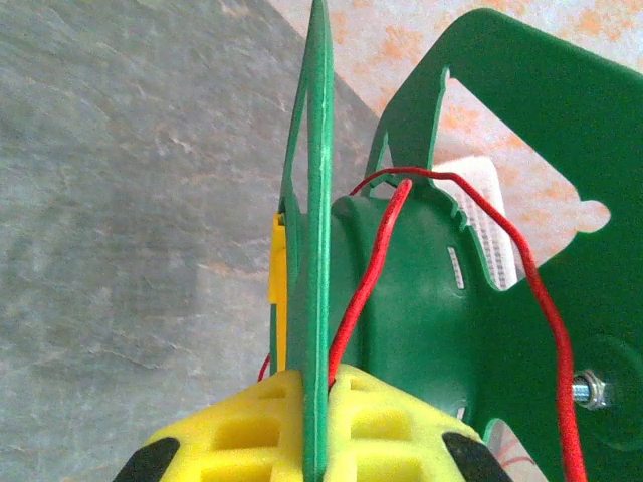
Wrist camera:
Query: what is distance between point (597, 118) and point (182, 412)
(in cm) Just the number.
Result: 38.8
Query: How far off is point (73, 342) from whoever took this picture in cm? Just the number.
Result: 31.4
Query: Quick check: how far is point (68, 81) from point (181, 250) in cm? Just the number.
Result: 16.8
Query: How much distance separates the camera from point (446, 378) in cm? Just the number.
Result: 12.4
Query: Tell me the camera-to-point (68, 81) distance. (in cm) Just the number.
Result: 32.1
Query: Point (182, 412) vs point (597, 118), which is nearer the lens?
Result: point (597, 118)
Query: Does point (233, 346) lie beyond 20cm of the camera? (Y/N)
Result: Y
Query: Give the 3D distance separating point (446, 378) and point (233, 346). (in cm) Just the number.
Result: 31.8
